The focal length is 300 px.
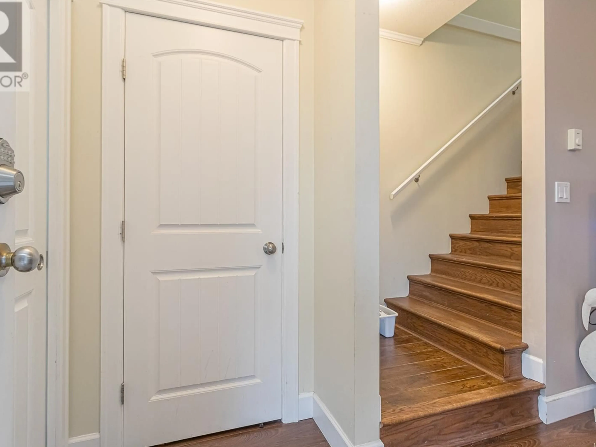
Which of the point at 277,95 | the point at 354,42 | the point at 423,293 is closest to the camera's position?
the point at 354,42

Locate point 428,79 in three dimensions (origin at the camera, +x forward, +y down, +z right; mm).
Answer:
(2771, -1306, 1183)

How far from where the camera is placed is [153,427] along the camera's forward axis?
1.38 meters

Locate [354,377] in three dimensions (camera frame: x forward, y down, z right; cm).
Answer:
(125, 64, 23)

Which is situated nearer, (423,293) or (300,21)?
(300,21)

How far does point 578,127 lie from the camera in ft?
5.67

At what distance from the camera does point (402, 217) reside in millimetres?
2687

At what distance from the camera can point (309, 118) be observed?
166cm

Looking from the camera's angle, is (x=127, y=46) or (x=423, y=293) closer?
(x=127, y=46)

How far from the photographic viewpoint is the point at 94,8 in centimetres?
129

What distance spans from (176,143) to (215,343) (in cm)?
99

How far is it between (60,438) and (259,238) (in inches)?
45.6

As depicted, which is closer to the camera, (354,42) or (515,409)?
(354,42)

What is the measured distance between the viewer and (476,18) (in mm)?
2899

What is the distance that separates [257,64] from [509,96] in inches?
114

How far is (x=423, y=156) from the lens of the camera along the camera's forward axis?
9.08 ft

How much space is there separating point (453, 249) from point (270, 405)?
2.15 meters

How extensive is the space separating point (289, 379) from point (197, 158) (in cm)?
123

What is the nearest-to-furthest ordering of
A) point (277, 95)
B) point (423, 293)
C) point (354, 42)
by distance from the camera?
point (354, 42) < point (277, 95) < point (423, 293)

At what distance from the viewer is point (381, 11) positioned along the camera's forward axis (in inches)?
90.4

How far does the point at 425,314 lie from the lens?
221cm

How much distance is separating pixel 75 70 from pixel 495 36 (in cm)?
358

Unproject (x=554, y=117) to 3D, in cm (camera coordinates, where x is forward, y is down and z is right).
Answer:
(166, -57, 138)
